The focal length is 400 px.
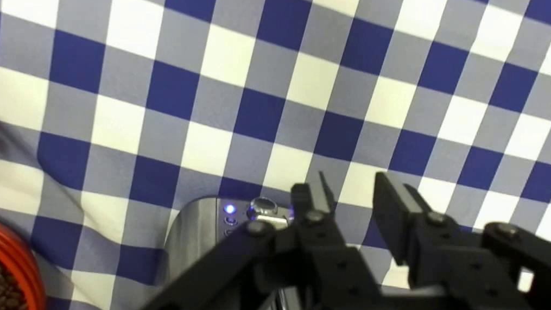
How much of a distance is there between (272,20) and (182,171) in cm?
16.3

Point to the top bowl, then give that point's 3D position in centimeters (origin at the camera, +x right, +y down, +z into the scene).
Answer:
[33, 280], at (-20.7, 10.7, 34.1)

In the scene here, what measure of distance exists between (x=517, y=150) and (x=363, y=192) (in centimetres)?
17.3

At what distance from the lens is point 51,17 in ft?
1.080

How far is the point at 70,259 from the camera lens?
38.3 cm

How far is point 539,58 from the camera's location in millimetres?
400

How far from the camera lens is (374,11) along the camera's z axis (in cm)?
36.4

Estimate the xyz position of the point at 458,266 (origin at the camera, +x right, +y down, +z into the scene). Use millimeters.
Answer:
(45, 27, 97)

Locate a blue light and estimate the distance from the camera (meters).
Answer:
(229,208), 0.359 meters

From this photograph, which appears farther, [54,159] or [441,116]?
[441,116]

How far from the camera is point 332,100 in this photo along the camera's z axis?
383 millimetres

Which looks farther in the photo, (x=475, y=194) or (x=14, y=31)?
(x=475, y=194)

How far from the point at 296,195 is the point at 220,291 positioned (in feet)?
0.208

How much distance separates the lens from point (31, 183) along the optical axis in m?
0.363

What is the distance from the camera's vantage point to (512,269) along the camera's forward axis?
0.114 meters

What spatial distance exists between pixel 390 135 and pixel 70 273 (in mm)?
344

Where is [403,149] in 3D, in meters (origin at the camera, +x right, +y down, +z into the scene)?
(0.131, -0.006, 0.408)

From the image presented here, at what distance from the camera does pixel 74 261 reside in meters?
0.385
